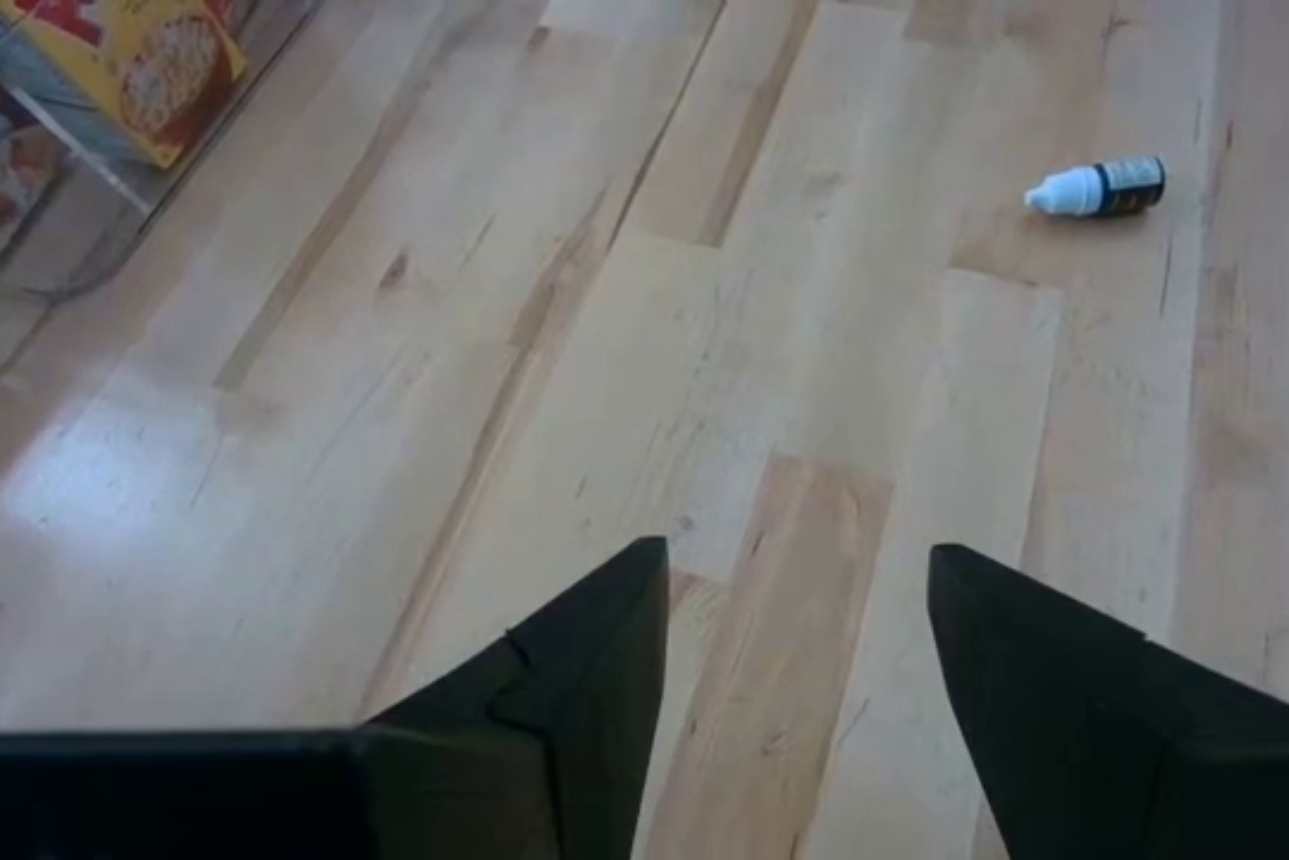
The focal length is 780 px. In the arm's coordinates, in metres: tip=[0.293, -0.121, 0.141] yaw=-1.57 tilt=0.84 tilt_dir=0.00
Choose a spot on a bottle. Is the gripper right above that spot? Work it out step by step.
Bottle: pixel (1101, 189)
Spot straight below the gripper: (763, 720)
Gap right in the image ≈ 0.127 m
Gap up in the image ≈ 0.181 m
Image right, in the arm's axes = (cos(yaw), sin(yaw)) = (cos(-1.57), sin(-1.57)) = (0.001, -1.000)
Image up, in the arm's axes = (-sin(yaw), cos(yaw)) = (1.000, 0.001)
Move = gap right * image right + gap up * image up = 0.127 * (0.001, -1.000) + 0.181 * (1.000, 0.001) = (0.181, -0.127) m
Target = tip + move = (0.293, -0.121) + (0.181, -0.127) = (0.474, -0.248) m
Length of the move = sqrt(0.181^2 + (-0.127)^2) = 0.221 m
Lined up (within 0.02 m)? 0.221 >= 0.02, so no
